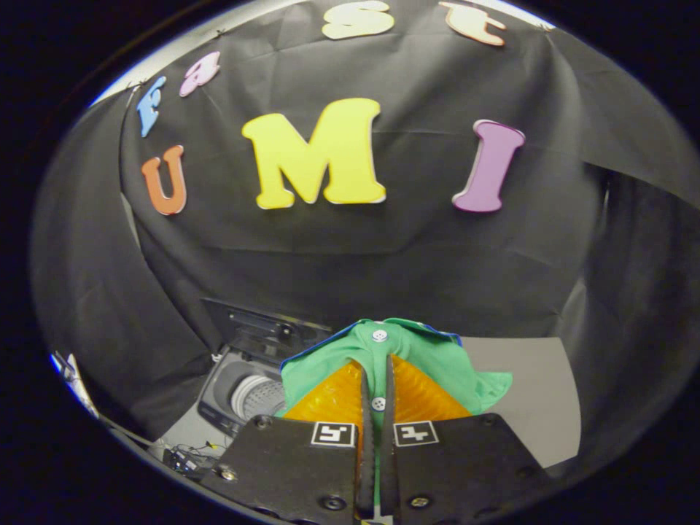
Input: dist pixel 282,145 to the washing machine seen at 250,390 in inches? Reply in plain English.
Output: Just about 29.0 inches.
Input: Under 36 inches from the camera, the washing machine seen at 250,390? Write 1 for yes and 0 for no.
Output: 1
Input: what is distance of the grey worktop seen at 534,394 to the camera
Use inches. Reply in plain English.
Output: Its depth is about 7.7 inches.
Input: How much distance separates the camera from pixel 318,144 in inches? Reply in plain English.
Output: 19.0 inches or so.
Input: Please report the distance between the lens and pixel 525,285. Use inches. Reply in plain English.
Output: 22.3 inches.
